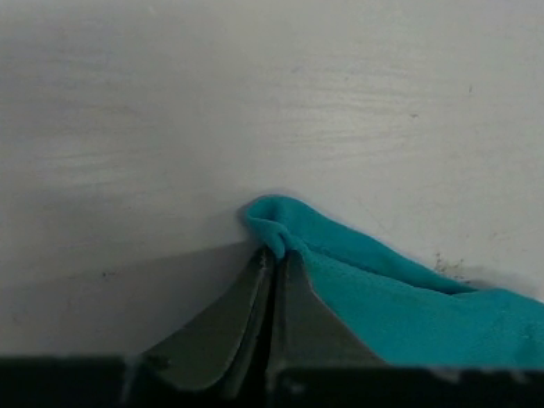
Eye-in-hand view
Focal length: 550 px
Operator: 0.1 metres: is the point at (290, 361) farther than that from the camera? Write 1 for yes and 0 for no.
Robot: 0
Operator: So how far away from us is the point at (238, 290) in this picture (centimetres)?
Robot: Around 11.0 centimetres.
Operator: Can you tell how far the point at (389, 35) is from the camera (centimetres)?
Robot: Around 16.5 centimetres.
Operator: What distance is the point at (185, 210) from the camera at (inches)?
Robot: Around 5.6 inches.
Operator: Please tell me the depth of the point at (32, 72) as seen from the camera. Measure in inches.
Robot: Around 4.9 inches.
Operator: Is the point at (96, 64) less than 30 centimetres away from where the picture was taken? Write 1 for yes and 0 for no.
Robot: 1
